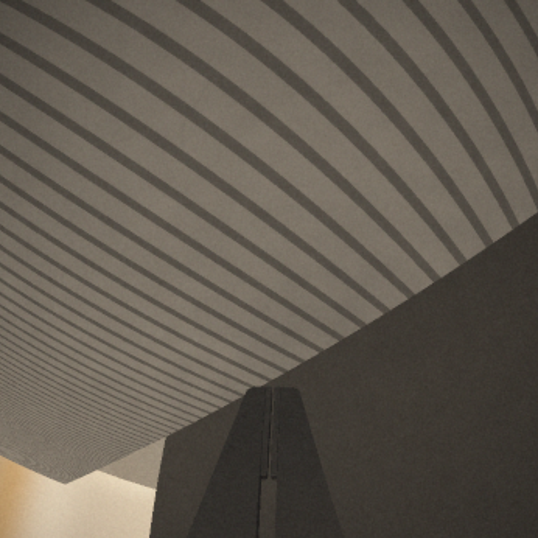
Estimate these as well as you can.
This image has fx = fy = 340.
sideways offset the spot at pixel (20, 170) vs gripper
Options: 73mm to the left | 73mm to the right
73mm to the left
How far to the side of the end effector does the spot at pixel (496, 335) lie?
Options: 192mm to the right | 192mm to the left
192mm to the right
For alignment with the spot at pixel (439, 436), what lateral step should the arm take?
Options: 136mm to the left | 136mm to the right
136mm to the right
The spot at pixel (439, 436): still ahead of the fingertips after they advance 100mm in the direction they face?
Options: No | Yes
No
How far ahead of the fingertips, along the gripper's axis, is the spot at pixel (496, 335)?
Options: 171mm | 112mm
112mm
